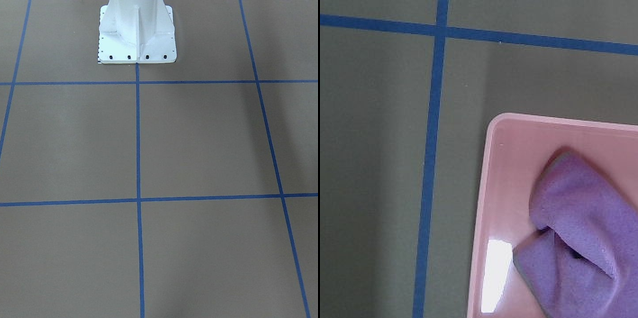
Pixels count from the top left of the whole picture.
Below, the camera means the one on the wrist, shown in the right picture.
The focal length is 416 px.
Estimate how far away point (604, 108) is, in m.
0.41
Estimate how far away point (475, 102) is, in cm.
39.4
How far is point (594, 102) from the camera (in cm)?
40.6
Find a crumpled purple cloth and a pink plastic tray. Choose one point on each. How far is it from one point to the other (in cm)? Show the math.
Crumpled purple cloth: pixel (593, 250), depth ~ 33.8 cm
Pink plastic tray: pixel (502, 205), depth ~ 39.6 cm
Gap across the image ~ 7.9 cm
Depth gap = 39.6 - 33.8 = 5.8 cm
Straight-line distance = sqrt(gap across the image**2 + depth gap**2) = sqrt(7.9**2 + 5.8**2) = 9.8 cm
